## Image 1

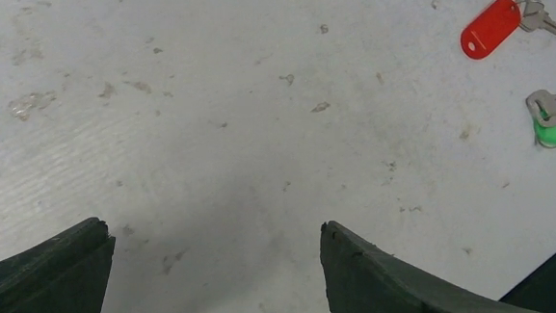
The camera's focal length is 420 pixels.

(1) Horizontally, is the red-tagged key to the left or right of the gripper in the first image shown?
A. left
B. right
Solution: B
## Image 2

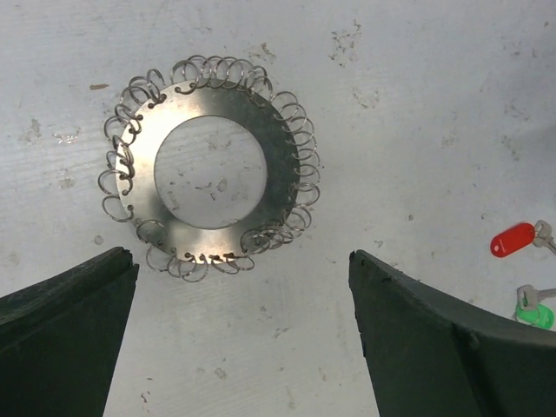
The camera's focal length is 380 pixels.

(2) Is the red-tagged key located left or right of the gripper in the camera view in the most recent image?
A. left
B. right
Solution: B
